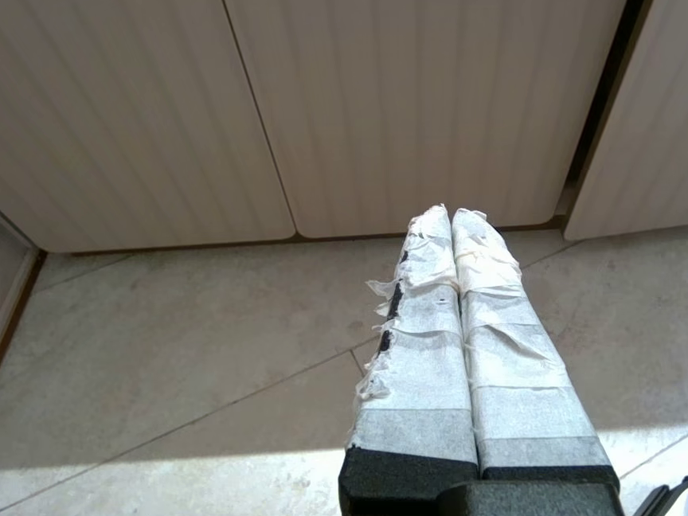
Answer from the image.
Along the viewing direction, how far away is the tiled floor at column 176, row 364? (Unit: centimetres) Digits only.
82.5
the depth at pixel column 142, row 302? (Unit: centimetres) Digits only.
89.7
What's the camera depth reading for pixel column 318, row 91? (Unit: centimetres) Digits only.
62.7
